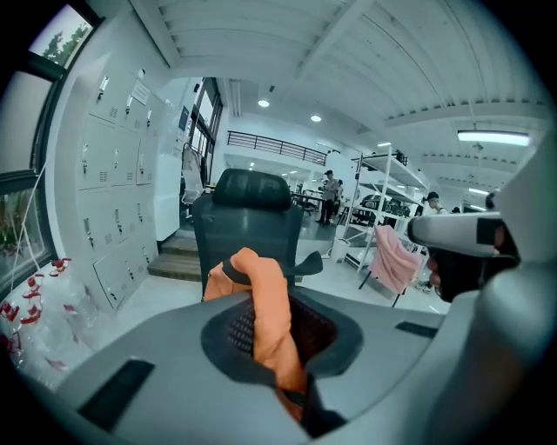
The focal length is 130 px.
(1) Along the viewing direction, how far away is the spot at pixel x=198, y=295 in cm? Return JSON.
Solution: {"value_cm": 104}
(2) For this photo, is the spot at pixel x=231, y=136 or the spot at pixel x=325, y=243 closer to the camera? Return JSON.
Solution: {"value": "spot at pixel x=325, y=243"}
(3) Is the spot at pixel x=278, y=119 more in the foreground than the spot at pixel x=388, y=164? Return JSON.
Solution: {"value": false}
(4) I'd like the distance from the camera to the spot at pixel x=318, y=170. I need it in cm. Return JSON.
Solution: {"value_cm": 536}
(5) i need the depth for the spot at pixel x=268, y=199
I need it in cm. Return JSON.
Solution: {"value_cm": 59}
